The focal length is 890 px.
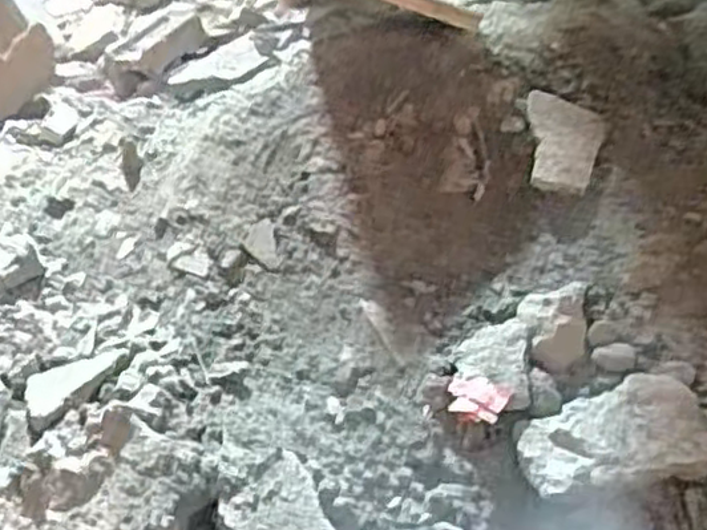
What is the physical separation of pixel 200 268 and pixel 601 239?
15.70 inches

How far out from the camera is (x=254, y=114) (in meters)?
1.015

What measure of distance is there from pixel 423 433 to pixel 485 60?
40.4cm

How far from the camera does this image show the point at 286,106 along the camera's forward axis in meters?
1.000

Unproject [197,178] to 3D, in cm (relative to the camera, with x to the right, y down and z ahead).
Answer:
(-17.6, -9.8, 100.0)

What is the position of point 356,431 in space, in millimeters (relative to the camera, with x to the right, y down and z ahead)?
(3, 142, 762)

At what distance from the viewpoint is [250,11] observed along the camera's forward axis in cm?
209.0

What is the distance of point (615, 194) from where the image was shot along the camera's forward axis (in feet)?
2.762

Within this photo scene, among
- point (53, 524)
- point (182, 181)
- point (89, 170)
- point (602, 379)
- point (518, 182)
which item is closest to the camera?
point (53, 524)

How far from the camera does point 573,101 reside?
35.42 inches

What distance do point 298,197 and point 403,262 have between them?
0.144m

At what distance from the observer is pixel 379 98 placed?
0.952 metres

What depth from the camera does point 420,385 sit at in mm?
760

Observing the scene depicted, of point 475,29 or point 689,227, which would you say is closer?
point 689,227

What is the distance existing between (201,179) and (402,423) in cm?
39.6

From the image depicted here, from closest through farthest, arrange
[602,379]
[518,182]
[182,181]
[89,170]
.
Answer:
[602,379], [518,182], [182,181], [89,170]

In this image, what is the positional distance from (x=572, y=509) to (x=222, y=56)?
1.001 meters

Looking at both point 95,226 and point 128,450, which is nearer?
point 128,450

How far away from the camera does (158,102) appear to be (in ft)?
4.505

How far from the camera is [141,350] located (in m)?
0.827

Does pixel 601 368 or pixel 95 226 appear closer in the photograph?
pixel 601 368

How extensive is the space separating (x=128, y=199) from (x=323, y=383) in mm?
378

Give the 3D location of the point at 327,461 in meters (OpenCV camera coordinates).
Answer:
(-0.022, 0.164, 0.744)
